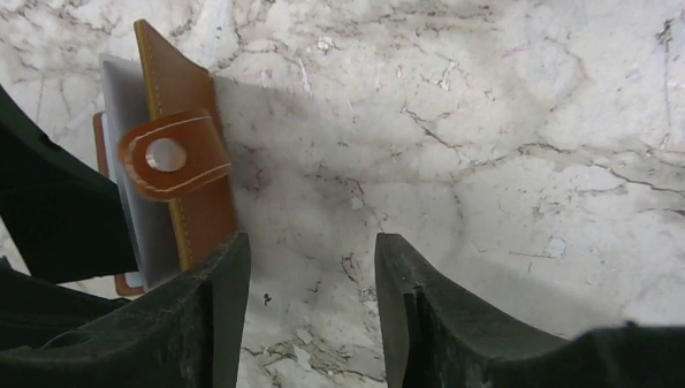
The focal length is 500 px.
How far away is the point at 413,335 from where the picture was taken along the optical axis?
84 millimetres

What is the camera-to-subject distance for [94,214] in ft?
0.643

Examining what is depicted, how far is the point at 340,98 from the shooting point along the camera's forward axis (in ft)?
0.732

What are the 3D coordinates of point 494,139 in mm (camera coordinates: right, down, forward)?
(60, -21, 197)

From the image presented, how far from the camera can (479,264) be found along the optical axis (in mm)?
201

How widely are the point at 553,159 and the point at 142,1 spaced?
0.226 metres

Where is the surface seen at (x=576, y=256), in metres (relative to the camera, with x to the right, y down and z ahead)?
(0.087, 0.023, 0.187)

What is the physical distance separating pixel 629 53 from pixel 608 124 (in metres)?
0.026

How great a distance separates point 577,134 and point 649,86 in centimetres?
2.8

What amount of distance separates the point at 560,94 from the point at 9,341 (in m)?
0.198

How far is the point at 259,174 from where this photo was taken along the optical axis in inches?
9.52

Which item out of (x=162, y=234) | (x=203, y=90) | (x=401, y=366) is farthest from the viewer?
(x=203, y=90)

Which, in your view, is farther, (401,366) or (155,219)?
(155,219)

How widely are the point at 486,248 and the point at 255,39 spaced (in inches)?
5.70

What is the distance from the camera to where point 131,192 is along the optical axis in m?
0.191

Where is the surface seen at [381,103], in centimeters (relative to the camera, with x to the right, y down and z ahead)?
(1.7, -3.9, 21.5)

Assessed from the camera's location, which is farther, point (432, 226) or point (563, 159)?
point (432, 226)

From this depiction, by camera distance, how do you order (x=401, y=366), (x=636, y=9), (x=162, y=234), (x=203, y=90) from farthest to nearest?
(x=203, y=90) > (x=162, y=234) > (x=636, y=9) > (x=401, y=366)

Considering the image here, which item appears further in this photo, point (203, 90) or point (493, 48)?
point (203, 90)

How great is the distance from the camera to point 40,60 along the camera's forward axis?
0.305 meters

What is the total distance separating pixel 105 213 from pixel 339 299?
0.105 meters

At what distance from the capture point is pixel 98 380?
5.1cm

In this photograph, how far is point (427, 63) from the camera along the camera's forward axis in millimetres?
207
